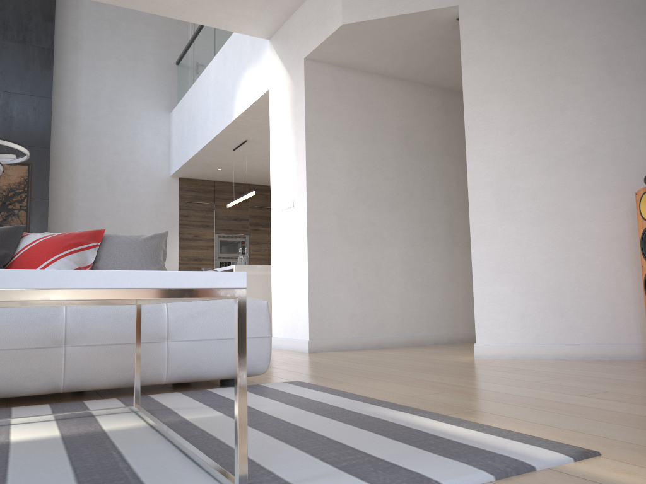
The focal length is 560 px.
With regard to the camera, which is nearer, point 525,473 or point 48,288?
point 48,288

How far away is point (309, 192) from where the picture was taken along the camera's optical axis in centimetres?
470

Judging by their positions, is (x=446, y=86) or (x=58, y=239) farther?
(x=446, y=86)

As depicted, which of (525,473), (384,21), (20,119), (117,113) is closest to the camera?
(525,473)

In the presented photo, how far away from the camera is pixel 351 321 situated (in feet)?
15.6

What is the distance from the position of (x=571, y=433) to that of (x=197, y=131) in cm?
685

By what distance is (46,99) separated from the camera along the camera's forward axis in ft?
26.1

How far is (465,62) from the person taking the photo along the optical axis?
395 cm

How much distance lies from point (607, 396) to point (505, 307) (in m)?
1.54

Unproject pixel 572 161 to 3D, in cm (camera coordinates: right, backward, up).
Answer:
(164, -369, 53)

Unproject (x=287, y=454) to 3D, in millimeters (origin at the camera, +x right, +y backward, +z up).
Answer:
(-86, -1370, -521)

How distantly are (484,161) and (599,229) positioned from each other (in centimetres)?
86

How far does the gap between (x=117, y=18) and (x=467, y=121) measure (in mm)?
7089

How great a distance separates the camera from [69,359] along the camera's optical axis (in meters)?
2.27

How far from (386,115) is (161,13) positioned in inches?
87.2

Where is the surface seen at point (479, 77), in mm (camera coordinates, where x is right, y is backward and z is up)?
(1097, -3915, 1155)

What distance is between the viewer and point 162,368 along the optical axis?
244 centimetres

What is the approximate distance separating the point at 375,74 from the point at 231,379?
3.45m

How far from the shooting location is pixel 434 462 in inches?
50.1

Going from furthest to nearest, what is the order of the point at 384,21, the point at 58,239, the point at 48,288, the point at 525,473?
1. the point at 384,21
2. the point at 58,239
3. the point at 525,473
4. the point at 48,288

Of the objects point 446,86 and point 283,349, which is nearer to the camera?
point 283,349

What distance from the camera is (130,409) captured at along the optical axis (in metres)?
1.99

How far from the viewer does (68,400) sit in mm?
2365
